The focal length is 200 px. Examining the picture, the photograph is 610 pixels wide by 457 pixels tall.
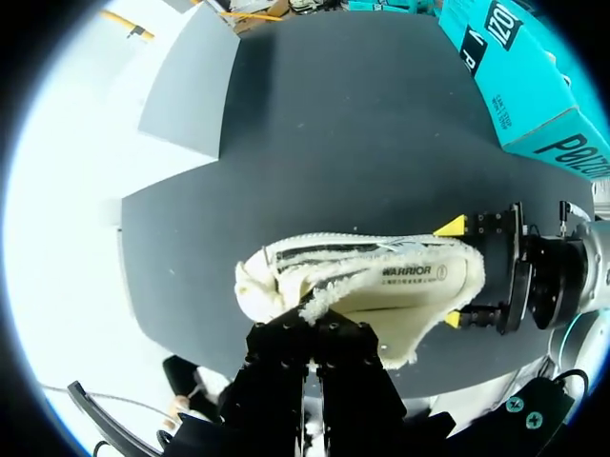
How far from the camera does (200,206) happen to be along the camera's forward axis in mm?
268

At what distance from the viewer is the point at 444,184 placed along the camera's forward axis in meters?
0.188

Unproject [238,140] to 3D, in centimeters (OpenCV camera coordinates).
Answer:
(-10.0, -13.0, 24.7)

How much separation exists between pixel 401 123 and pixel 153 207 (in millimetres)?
431

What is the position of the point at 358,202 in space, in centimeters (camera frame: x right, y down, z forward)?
(5.3, -3.5, 21.4)

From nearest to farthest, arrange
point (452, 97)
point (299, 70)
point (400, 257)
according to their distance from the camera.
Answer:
point (400, 257) → point (452, 97) → point (299, 70)

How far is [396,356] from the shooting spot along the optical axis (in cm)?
11.8

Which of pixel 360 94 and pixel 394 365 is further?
pixel 360 94

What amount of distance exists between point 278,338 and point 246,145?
24.5 centimetres

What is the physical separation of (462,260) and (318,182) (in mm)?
182

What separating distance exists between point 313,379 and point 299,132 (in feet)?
1.112

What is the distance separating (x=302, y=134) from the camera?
225 millimetres

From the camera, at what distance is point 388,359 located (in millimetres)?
117

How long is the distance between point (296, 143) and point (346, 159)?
6.4cm

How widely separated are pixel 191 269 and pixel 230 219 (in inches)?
4.64

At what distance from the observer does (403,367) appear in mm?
207

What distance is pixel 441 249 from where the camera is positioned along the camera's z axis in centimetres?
14.9

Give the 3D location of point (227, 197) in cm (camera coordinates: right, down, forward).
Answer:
(-11.3, -4.9, 25.5)

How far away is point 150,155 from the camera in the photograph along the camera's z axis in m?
0.174

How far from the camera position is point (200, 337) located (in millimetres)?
291

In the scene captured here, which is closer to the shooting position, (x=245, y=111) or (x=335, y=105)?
(x=335, y=105)

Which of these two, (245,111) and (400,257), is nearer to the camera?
(400,257)

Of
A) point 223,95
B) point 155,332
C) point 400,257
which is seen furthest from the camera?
point 155,332
